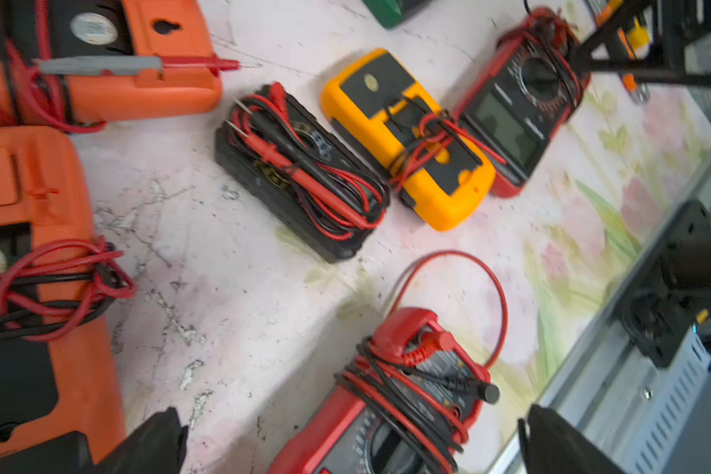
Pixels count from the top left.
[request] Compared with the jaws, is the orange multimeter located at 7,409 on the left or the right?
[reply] left
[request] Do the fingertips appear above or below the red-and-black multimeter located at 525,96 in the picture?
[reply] below
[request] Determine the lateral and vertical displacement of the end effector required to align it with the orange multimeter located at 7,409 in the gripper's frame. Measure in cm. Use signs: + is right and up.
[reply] -15.2, -5.2
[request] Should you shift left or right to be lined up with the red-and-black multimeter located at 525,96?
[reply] right
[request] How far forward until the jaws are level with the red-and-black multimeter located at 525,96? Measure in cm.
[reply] 28.1
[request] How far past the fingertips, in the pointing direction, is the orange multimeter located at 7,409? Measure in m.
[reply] 0.047
